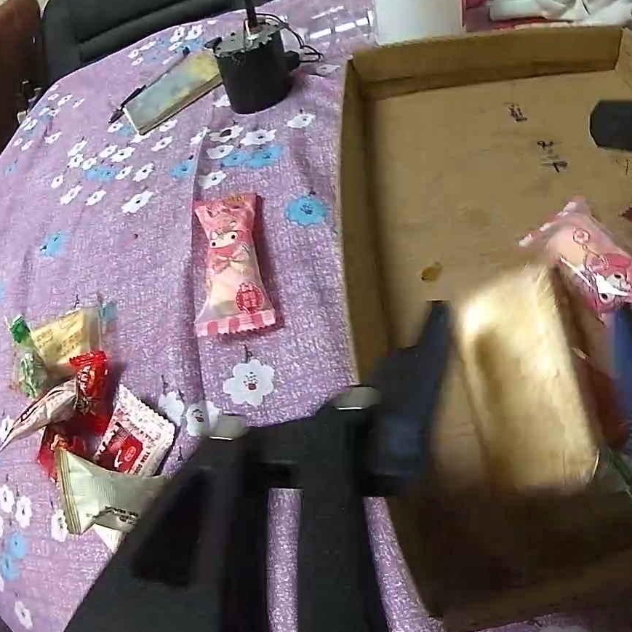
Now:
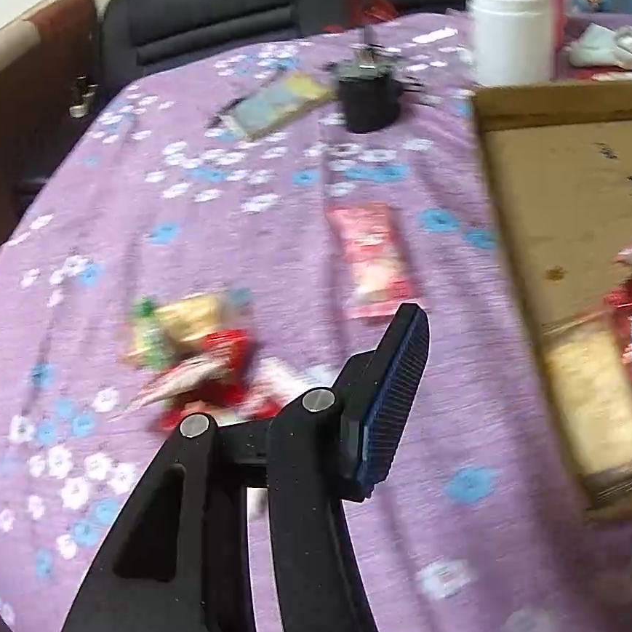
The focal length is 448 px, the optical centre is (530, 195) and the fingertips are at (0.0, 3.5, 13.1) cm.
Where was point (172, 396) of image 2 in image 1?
[42, 427]
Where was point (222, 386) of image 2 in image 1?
[86, 415]
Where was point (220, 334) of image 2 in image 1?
[84, 356]
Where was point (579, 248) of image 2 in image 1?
[466, 237]
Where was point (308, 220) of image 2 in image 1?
[177, 219]
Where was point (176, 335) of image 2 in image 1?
[49, 359]
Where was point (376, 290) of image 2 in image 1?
[225, 301]
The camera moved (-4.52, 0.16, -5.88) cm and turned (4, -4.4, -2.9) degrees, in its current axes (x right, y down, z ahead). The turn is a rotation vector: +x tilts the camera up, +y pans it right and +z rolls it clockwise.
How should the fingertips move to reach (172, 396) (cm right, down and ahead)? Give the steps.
In image 1: (42, 427)
Lens distortion: too large to triangulate
Depth ≈ 15.1 cm
Right of the camera ≈ -17.7 cm
Down from the camera ≈ 9.9 cm
From the fingertips = (right, down, depth) − fingertips = (-17.7, 9.9, 15.1) − (0.0, 3.5, 13.1) = (-17.7, 6.4, 2.0) cm
Between the fingers? no
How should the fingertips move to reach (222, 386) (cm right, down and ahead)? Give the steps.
In image 1: (86, 415)
Lens distortion: too large to triangulate
Depth ≈ 17.6 cm
Right of the camera ≈ -16.0 cm
Down from the camera ≈ 9.9 cm
From the fingertips = (right, down, depth) − fingertips = (-16.0, 9.9, 17.6) − (0.0, 3.5, 13.1) = (-16.0, 6.4, 4.5) cm
Between the fingers? no
